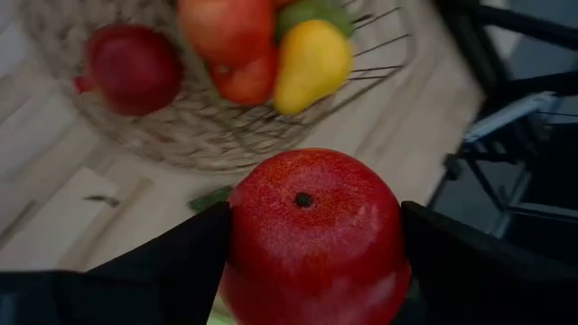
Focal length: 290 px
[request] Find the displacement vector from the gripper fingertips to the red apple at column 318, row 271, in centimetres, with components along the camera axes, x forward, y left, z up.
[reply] (-1.8, 0.1, -1.4)
